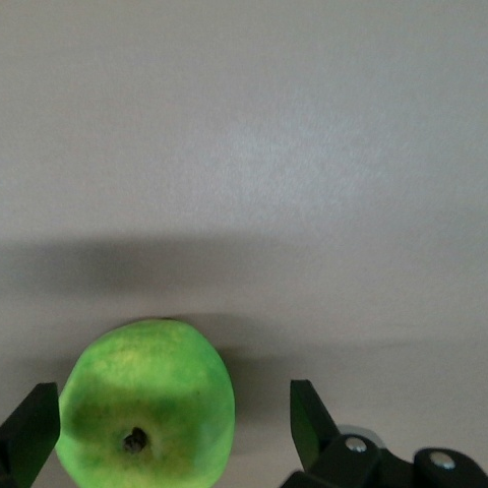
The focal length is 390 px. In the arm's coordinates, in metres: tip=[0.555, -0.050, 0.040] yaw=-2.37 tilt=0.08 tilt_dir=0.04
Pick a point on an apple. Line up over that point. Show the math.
Apple: pixel (147, 402)
Spot straight below the gripper: (174, 388)
Gap right in the picture ~ -0.008 m
Gap up in the picture ~ 0.003 m
Picture right, in the arm's axes = (cos(yaw), sin(yaw)) = (cos(-2.37), sin(-2.37)) = (-0.717, -0.697)
Picture up, in the arm's axes = (-sin(yaw), cos(yaw)) = (0.697, -0.717)
Move = gap right * picture right + gap up * picture up = -0.008 * (-0.717, -0.697) + 0.003 * (0.697, -0.717) = (0.008, 0.003) m
Target = tip + move = (0.555, -0.050) + (0.008, 0.003) = (0.563, -0.047) m
Length of the move = sqrt(0.008**2 + 0.003**2) = 0.009 m
Lined up to begin with (within 0.02 m)? 0.009 < 0.02, so yes
